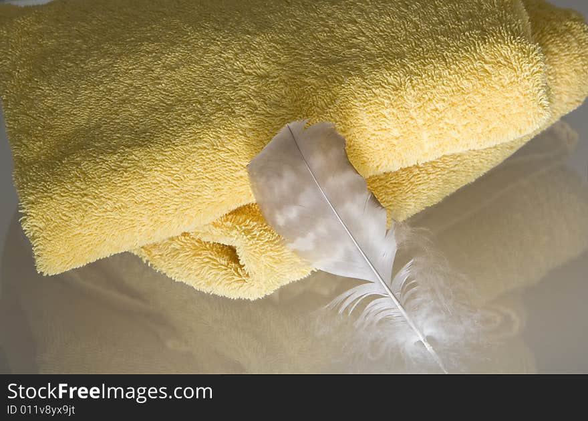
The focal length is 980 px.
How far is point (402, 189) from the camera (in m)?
0.490
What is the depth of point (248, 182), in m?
0.444
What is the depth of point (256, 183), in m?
0.437
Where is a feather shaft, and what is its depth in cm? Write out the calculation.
Location: (370, 264)
Edges: (286, 126), (444, 373)
Span in pixels = √((444 - 286)² + (373 - 126)²) = 293 px
True span ≈ 13.5 cm
Distance from the camera = focal length · true span / span in pixels = 980 · 13.5 / 293 = 45.2 cm
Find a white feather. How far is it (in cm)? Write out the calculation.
Location: (336, 224)
Edges: (274, 137), (444, 370)
Span in pixels = √((444 - 274)² + (370 - 137)²) = 288 px
True span ≈ 13.0 cm
Distance from the camera = focal length · true span / span in pixels = 980 · 13.0 / 288 = 44.2 cm
